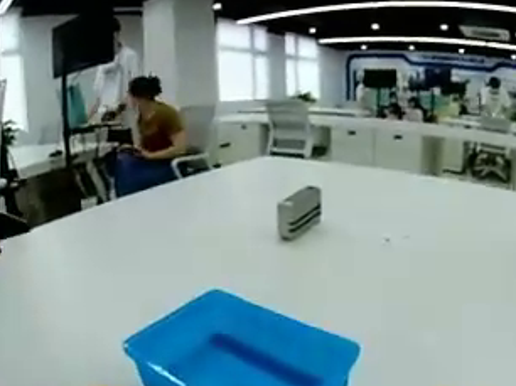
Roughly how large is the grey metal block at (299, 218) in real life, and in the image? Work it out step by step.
Physical size ~ 7.9 cm
Edge pixels: (299, 189), (299, 235)
Size in the image = 235 - 189 = 46 px
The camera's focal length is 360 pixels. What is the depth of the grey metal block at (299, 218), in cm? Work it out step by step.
Depth = focal length * physical size / size in the image = 360 * 7.9 / 46 = 61.8 cm
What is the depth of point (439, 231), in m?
0.621
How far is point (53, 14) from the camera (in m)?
3.067
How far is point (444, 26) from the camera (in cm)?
462.3
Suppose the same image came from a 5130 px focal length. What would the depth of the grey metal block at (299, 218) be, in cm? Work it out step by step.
Depth = focal length * physical size / size in the image = 5130 * 7.9 / 46 = 881.0 cm
